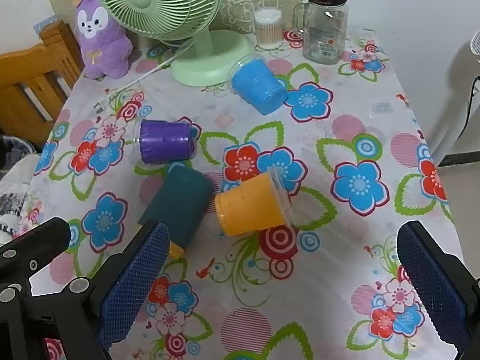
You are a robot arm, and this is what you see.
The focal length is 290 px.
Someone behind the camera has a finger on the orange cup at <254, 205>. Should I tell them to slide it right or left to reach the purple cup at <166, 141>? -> left
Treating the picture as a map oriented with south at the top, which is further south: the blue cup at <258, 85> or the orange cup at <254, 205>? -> the blue cup
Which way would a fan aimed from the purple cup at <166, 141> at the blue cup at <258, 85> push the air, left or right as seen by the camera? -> right
